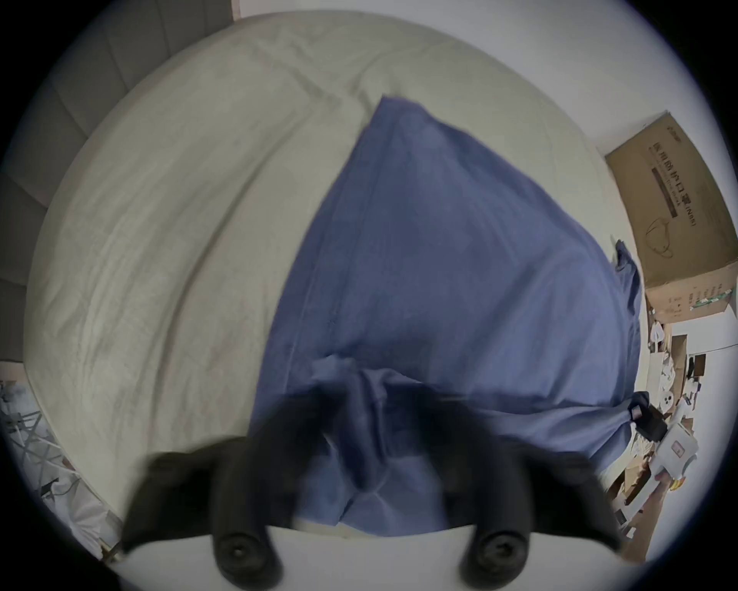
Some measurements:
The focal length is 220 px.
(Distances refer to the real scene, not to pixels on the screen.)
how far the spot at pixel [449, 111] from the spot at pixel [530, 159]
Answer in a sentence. That's roughly 11.4cm.
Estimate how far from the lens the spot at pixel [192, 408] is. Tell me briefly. Looks like 9.0cm.
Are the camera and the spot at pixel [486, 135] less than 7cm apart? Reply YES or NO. NO
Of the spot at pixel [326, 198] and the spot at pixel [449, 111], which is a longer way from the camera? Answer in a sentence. The spot at pixel [449, 111] lies farther out.
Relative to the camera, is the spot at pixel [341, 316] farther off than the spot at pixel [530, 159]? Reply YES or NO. NO
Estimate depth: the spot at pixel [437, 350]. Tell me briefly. Depth: 14.2cm.
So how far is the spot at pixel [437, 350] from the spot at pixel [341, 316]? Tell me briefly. Roughly 7.0cm.
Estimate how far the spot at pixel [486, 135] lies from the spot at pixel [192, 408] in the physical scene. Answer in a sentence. The distance is about 33.5cm.
